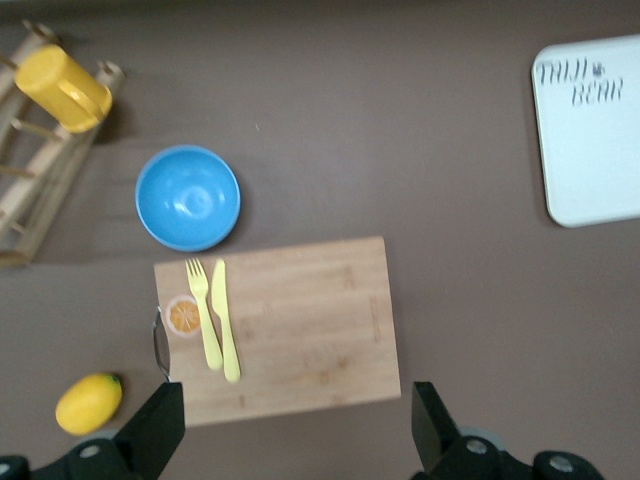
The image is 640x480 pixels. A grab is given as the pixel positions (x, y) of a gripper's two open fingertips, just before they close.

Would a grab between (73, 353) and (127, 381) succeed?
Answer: No

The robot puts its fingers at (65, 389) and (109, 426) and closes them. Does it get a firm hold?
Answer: Yes

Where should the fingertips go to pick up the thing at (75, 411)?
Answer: [[73, 376], [114, 423]]

